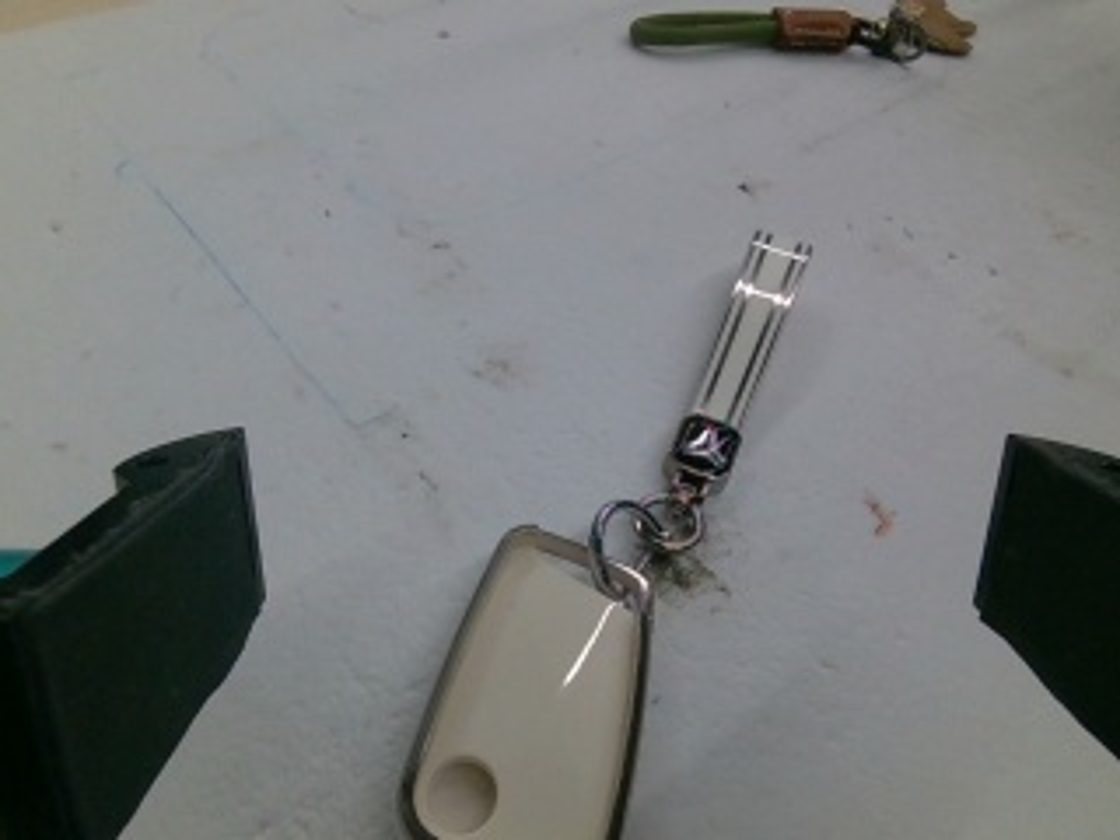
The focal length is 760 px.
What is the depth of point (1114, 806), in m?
0.152
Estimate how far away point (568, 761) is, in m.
0.138
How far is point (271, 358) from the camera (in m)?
0.209
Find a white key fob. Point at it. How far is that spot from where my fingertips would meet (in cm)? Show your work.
Where the fingertips would meet: at (611, 462), depth ≈ 11.2 cm
White key fob: at (523, 747), depth ≈ 13.9 cm
Forward = object depth - fingertip depth = 13.9 - 11.2 = 2.7 cm
Right of the fingertips ≈ -1.4 cm
Down from the fingertips ≈ 5.4 cm
Straight-line distance = √(forward² + right² + down²) = √(2.7² + (-1.4)² + 5.4²) = 6.2 cm
